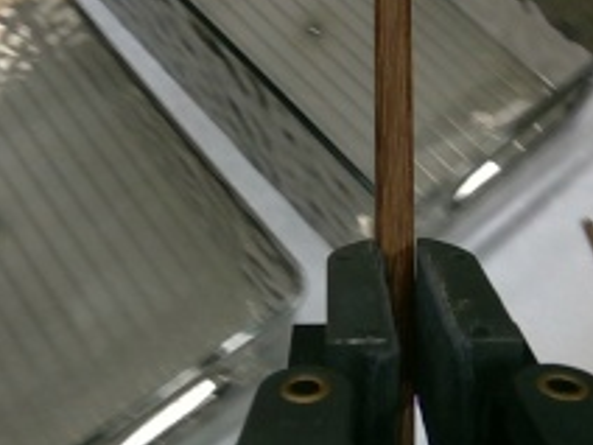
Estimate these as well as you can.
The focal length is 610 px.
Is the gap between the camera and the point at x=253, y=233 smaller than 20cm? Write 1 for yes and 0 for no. 0
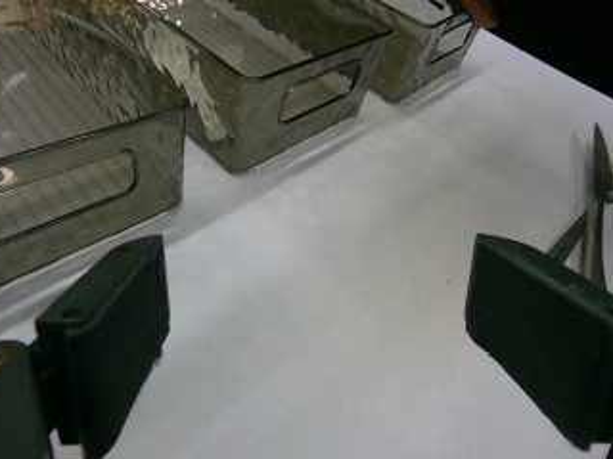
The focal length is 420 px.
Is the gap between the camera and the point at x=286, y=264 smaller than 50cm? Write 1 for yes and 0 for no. 1
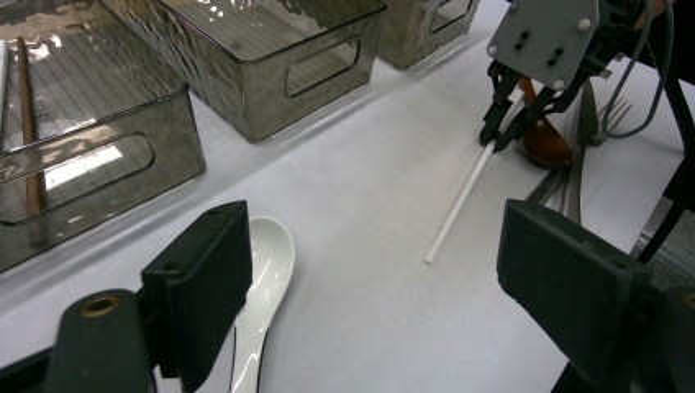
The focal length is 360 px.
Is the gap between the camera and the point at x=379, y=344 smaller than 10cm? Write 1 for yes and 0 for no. 0
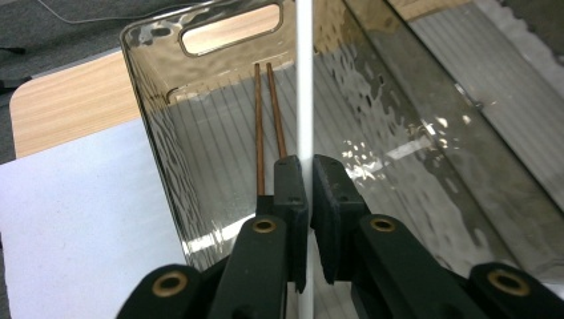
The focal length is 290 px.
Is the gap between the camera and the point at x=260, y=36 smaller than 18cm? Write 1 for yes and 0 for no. 0
